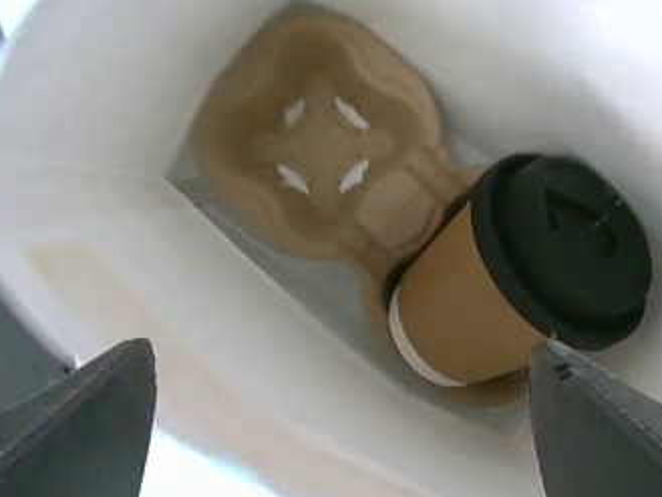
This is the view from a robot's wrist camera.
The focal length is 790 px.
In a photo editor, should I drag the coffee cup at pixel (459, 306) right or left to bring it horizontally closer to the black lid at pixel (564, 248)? right
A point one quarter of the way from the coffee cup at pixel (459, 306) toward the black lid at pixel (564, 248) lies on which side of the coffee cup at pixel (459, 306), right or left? right
